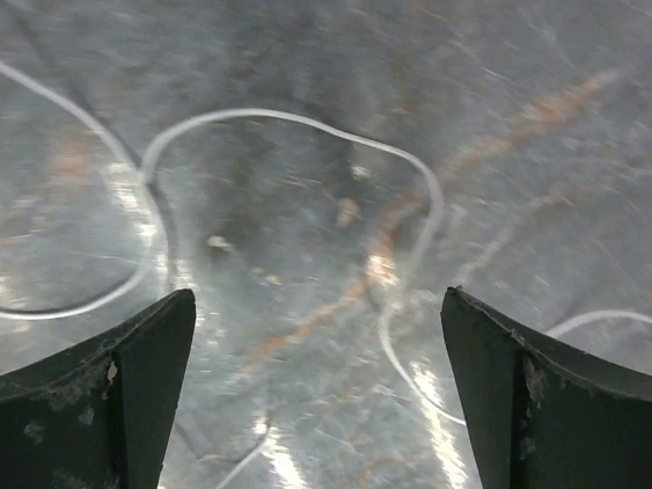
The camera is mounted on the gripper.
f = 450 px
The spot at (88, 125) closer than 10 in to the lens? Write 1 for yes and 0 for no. 1
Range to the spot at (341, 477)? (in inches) About 8.6 in
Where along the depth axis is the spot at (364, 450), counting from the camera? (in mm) About 211 mm
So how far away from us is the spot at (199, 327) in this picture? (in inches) About 7.0 in
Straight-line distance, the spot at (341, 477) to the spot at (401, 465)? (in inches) About 1.2 in
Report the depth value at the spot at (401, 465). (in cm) About 21.7 cm
